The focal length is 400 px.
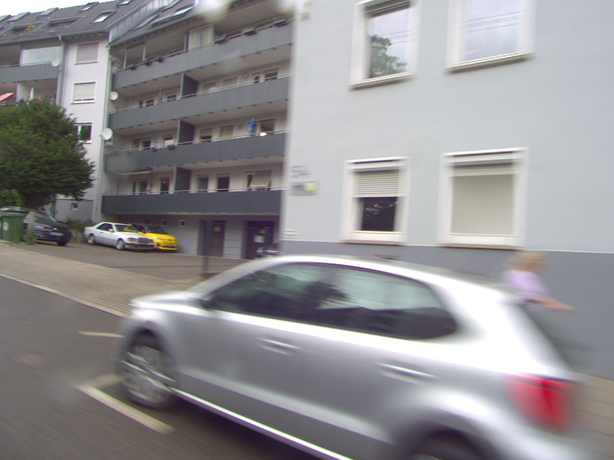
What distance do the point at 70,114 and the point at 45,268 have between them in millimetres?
22788

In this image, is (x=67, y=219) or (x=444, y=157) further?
(x=67, y=219)

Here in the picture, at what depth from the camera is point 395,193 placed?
24.0 feet

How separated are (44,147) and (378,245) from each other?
2183 cm

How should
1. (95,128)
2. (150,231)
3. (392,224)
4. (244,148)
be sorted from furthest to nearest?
(95,128) → (150,231) → (244,148) → (392,224)

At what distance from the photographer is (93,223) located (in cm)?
2490

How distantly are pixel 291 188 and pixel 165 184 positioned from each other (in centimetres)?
2474

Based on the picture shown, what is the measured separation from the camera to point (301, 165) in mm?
8265

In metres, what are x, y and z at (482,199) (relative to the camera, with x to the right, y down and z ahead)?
(4.85, -0.81, 11.02)

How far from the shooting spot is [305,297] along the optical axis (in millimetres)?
4209

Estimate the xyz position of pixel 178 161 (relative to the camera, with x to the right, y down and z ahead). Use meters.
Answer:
(-7.58, -3.91, 23.94)

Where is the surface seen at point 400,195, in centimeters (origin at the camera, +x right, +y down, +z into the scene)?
(170, -59, 723)

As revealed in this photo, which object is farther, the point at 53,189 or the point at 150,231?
the point at 150,231

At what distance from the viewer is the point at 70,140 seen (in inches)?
902

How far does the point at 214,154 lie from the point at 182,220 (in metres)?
5.38

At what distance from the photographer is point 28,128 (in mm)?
21838

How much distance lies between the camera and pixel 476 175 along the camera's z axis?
661cm

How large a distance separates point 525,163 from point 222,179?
908 inches

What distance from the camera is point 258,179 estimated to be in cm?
2242

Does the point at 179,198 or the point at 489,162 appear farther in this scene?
the point at 179,198

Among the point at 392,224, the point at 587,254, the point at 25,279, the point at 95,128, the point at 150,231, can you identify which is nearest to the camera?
the point at 587,254

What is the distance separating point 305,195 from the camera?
8144 millimetres

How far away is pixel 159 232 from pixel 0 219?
412 inches
